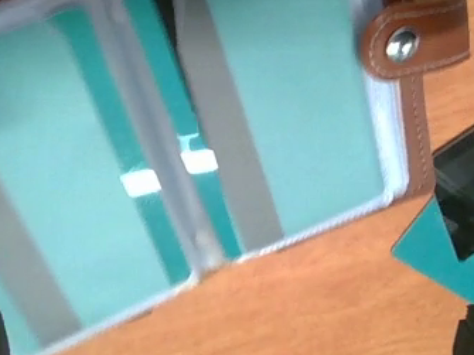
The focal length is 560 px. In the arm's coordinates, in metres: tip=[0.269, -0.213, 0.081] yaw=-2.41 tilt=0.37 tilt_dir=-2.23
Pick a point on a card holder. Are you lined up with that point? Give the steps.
Card holder: pixel (55, 144)
Going straight down, the gripper lands at: (151, 187)
Error right in the picture: about -0.022 m
Error up in the picture: about 0.016 m
Picture right, in the arm's axes = (cos(yaw), sin(yaw)) = (cos(-2.41), sin(-2.41)) = (-0.744, -0.668)
Picture up, in the arm's axes = (-sin(yaw), cos(yaw)) = (0.668, -0.744)
Move = error right * picture right + error up * picture up = -0.022 * (-0.744, -0.668) + 0.016 * (0.668, -0.744) = (0.027, 0.003) m
New position = tip + move = (0.269, -0.213) + (0.027, 0.003) = (0.296, -0.210) m
Distance to move = sqrt(0.027^2 + 0.003^2) = 0.027 m
Lined up (within 0.02 m)? 0.027 >= 0.02, so no
